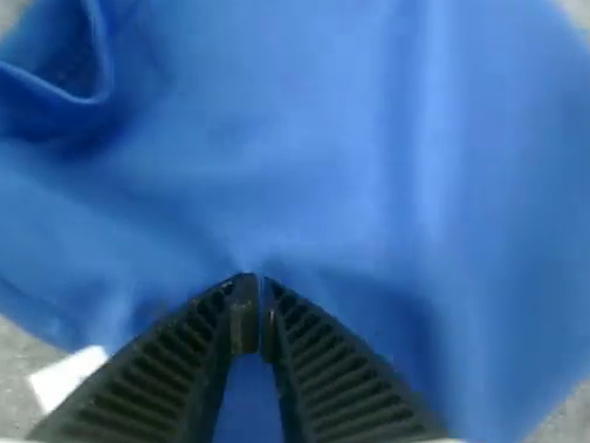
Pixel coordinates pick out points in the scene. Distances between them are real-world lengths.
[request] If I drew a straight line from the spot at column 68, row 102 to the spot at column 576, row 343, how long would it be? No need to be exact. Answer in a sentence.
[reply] distance from the spot at column 68, row 102 to the spot at column 576, row 343 is roughly 15 centimeters
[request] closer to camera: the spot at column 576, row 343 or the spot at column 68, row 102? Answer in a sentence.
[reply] Out of the spot at column 576, row 343 and the spot at column 68, row 102, closest to the camera is the spot at column 68, row 102.
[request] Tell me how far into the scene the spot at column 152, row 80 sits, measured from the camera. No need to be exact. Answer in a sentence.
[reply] Judging by eye, the spot at column 152, row 80 is 13 centimeters from the camera.
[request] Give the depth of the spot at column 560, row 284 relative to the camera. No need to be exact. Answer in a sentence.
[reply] The spot at column 560, row 284 lies at roughly 15 centimeters from the camera.
